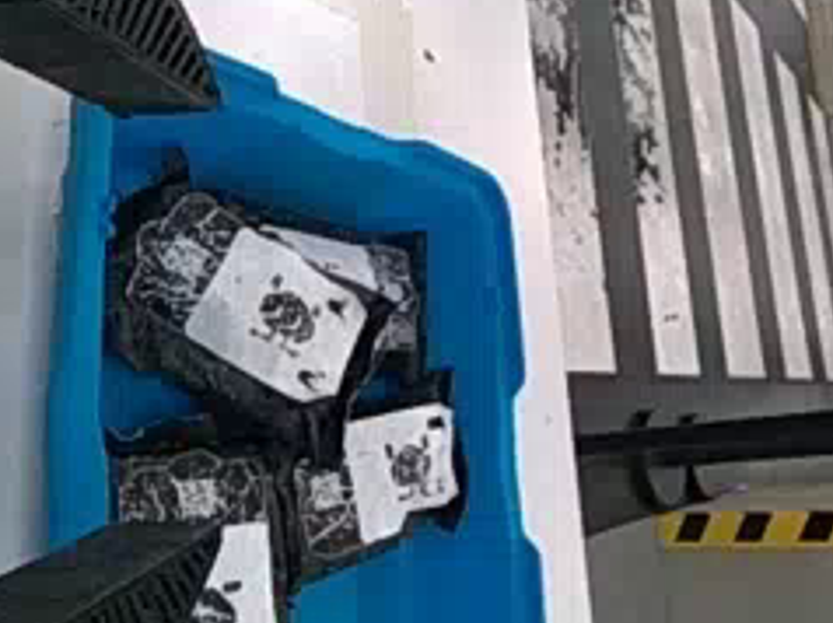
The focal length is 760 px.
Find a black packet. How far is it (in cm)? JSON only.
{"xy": [232, 323], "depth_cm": 29.5}
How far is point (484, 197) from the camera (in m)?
0.420
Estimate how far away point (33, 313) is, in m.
0.287
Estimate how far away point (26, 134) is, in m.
0.294
